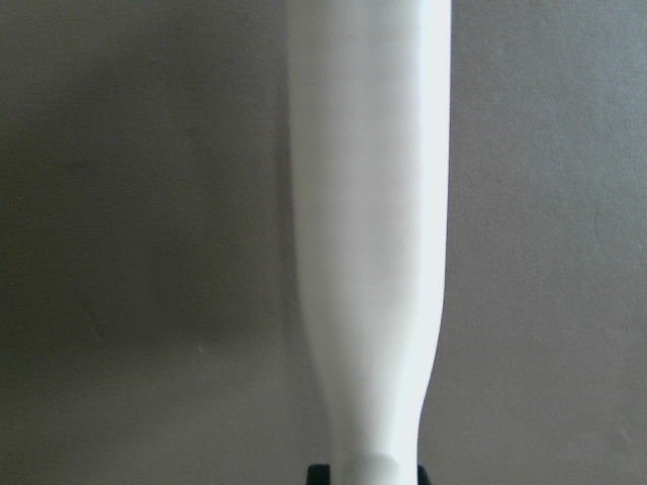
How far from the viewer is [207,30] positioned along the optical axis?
0.183 m

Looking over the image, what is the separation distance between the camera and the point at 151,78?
0.608 ft

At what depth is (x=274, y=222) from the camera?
193 millimetres

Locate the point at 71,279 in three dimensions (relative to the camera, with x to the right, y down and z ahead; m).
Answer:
(-0.107, 0.016, 0.197)

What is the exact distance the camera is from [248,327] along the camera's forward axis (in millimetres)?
200

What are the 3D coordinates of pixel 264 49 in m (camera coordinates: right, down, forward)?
(-0.024, -0.076, 0.184)

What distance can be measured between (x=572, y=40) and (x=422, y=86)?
11.6 cm

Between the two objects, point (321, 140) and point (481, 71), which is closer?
point (321, 140)

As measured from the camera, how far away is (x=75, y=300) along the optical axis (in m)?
0.198

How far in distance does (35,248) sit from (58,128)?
0.165ft

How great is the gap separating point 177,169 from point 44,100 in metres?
0.059

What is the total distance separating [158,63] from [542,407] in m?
0.217

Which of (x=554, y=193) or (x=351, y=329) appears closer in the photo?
(x=351, y=329)

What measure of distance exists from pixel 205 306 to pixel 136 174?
6.1 centimetres

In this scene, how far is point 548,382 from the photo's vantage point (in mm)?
204

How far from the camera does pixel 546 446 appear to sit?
20.8 cm

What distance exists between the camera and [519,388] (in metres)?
0.204

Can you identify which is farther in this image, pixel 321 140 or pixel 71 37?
pixel 71 37

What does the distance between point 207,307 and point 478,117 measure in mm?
136

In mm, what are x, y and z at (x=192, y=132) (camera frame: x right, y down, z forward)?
(-53, -44, 188)

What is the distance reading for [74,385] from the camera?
20.3 centimetres
